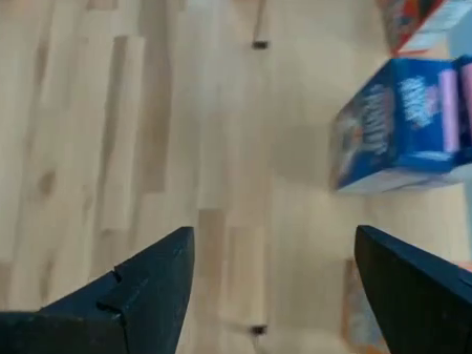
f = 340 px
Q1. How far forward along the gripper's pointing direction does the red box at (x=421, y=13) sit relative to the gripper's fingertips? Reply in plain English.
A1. Along where the gripper points, the separation between its tips and the red box at (x=421, y=13) is 0.242 m.

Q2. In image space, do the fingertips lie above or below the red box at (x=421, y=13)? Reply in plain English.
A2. In the 2D image, the fingertips are below the red box at (x=421, y=13).

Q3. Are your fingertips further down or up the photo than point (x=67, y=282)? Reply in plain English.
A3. In the photo, the fingertips appear further up.

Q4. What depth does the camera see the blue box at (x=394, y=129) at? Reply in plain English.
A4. In this image, the depth of the blue box at (x=394, y=129) is roughly 0.214 m.

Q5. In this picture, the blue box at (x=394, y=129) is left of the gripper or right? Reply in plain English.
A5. To grasp the blue box at (x=394, y=129), the jaws have to slide right.

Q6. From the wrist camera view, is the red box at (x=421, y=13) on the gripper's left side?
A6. No

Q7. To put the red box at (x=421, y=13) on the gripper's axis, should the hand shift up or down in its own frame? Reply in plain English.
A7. In the tool frame, pointing straight at the red box at (x=421, y=13) requires the gripper to move up.

